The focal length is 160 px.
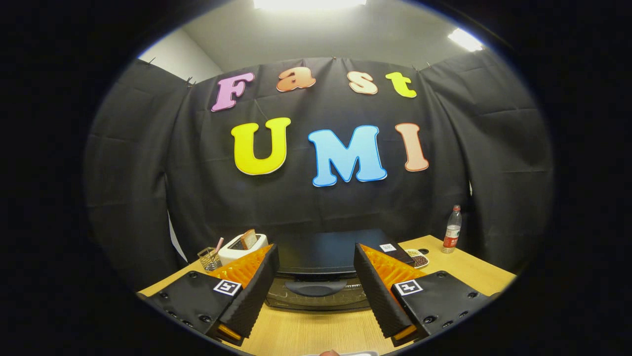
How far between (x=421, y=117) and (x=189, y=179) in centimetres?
140.2

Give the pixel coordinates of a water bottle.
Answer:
(452,229)

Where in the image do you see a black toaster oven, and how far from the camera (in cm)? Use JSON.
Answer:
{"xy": [323, 257], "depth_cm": 30.9}

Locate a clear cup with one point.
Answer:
(209, 258)

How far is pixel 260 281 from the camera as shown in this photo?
78mm

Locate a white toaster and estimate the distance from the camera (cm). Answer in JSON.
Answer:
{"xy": [242, 246], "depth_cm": 45.2}

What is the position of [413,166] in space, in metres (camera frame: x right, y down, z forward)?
(0.478, -0.081, 0.716)

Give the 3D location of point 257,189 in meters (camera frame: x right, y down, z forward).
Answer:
(-0.285, 0.047, 0.685)

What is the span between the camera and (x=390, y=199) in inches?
27.75

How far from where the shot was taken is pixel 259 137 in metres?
0.702

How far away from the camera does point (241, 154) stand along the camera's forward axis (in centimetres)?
69.0

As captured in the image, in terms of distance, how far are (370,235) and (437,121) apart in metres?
0.869

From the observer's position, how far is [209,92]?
2.259 ft

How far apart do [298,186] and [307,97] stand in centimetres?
53.2

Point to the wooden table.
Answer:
(316, 332)

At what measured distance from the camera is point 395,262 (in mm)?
92

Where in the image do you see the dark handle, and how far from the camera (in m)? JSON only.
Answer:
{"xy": [316, 287], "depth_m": 0.214}

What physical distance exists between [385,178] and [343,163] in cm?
21.7

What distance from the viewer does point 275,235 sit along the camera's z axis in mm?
676

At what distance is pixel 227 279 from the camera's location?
6.7 centimetres
